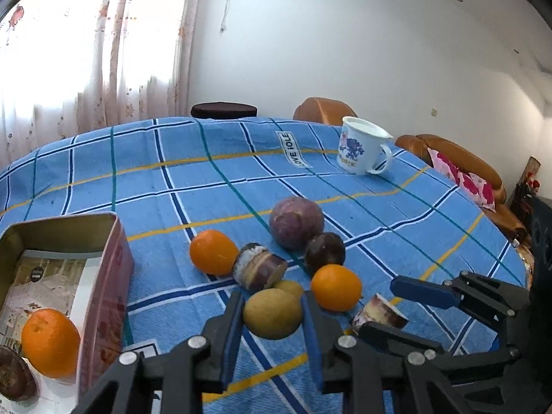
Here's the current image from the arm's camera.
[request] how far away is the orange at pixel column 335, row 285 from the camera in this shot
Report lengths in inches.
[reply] Maybe 6.3 in.
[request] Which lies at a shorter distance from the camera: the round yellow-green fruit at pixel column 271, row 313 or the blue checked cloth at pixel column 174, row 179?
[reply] The round yellow-green fruit is closer.
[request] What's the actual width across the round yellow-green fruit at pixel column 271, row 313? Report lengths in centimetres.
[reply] That'd be about 2.7 cm.
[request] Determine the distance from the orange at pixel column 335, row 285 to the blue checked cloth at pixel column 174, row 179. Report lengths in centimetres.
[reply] Somewhere around 25.2 cm.
